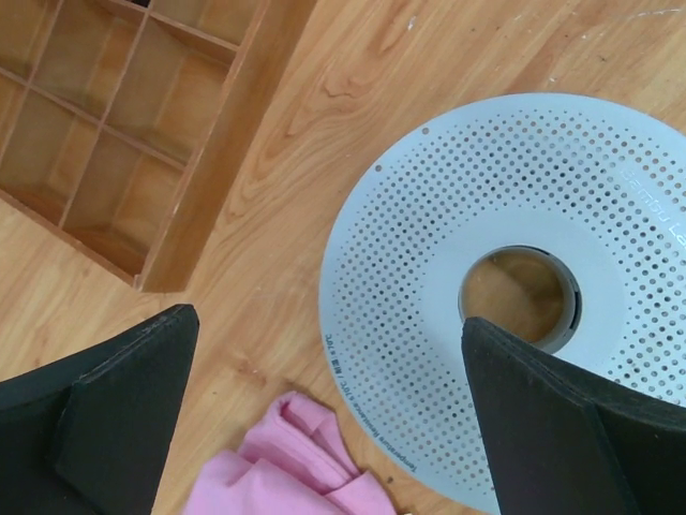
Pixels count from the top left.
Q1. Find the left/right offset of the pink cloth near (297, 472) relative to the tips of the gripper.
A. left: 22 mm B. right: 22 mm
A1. A

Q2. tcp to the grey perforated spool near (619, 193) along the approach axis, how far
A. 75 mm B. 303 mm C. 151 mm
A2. A

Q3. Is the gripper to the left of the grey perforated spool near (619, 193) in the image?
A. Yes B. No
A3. A

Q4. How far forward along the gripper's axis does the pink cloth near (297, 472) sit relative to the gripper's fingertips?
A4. 8 mm

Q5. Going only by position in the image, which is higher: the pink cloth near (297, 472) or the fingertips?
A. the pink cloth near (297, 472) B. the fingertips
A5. B

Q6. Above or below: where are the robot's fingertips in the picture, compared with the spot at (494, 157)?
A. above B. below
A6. B

